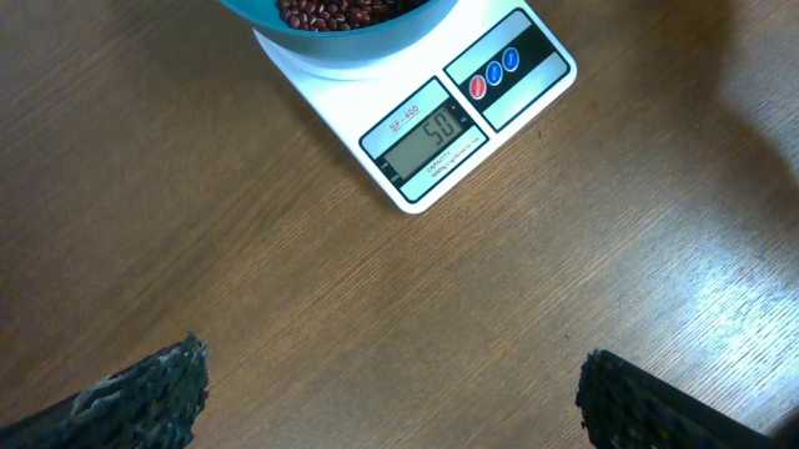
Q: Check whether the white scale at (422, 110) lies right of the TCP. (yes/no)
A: Yes
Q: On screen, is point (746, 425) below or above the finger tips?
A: Below
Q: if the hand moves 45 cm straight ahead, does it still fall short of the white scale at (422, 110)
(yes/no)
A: No
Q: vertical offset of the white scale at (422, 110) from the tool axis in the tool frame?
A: Up 2.3 cm
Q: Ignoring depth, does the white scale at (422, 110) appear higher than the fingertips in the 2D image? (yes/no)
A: Yes
